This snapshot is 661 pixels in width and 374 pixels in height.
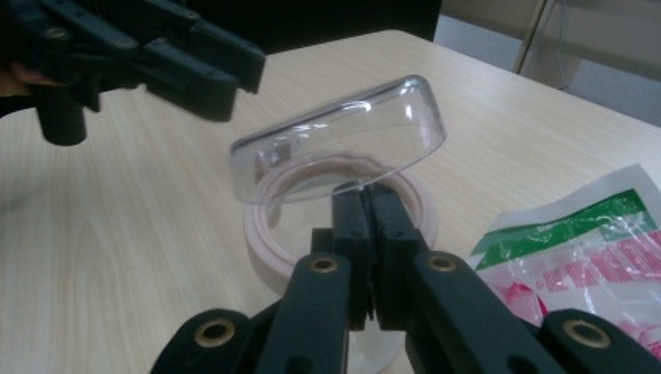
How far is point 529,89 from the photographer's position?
0.432 metres

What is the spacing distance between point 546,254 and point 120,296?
246mm

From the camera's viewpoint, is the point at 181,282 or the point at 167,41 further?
the point at 181,282

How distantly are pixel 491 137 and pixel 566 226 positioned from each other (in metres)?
0.191

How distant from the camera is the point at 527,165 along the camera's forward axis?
0.311 m

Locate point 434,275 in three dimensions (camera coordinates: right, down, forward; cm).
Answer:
(2.1, 1.8, 6.7)

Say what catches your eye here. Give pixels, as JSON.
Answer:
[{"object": "clear lid", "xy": [343, 148]}]

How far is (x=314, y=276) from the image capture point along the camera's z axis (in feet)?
0.220

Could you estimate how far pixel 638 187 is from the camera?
0.536 ft

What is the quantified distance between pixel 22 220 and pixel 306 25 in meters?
0.881

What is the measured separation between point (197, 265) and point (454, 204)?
19.9cm

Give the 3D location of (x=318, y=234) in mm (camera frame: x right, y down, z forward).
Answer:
(-3, 12, 89)

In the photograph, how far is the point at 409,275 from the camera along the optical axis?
0.239ft

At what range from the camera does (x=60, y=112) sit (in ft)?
0.698

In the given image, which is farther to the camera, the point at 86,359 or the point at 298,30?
the point at 298,30

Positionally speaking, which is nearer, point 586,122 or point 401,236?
point 401,236

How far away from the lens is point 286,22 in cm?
93.0

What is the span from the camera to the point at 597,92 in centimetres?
173.3
